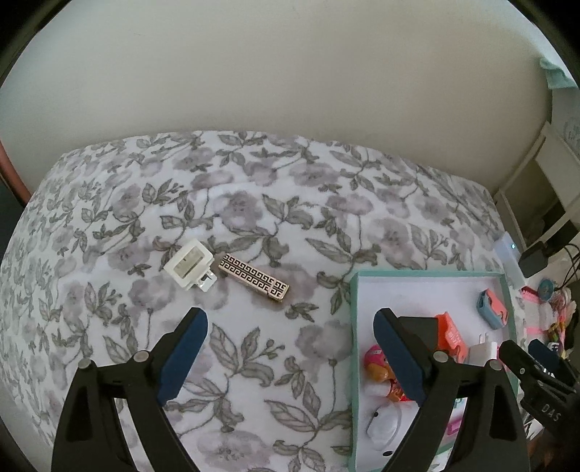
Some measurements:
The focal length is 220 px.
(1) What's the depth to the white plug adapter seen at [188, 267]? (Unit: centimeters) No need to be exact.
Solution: 23 centimeters
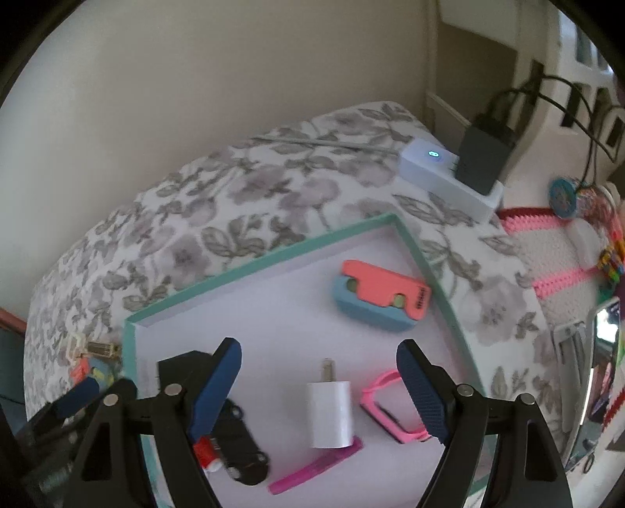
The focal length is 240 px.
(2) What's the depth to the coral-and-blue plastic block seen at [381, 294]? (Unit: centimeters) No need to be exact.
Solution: 17 centimeters
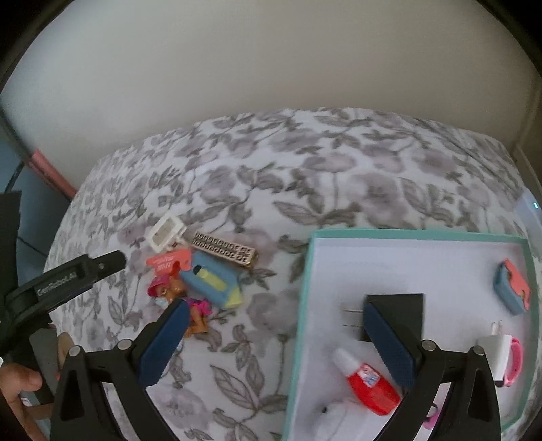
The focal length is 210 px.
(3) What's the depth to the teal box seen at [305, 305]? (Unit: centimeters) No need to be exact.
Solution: 16 centimeters
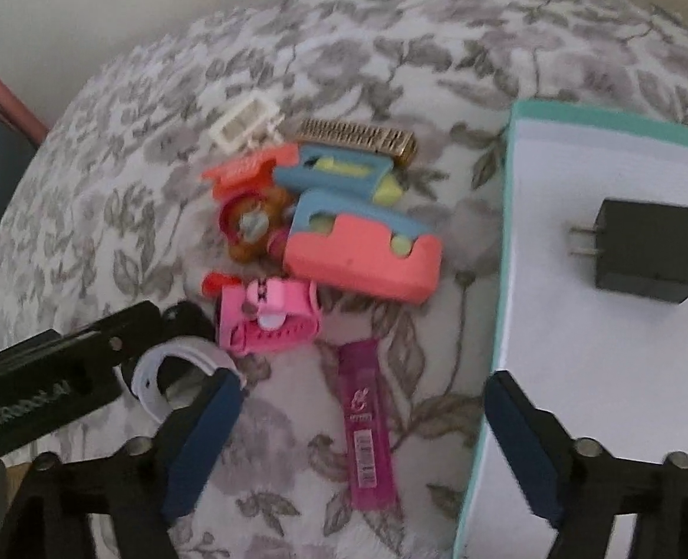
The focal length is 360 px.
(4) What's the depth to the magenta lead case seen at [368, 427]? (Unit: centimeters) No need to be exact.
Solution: 15 centimeters
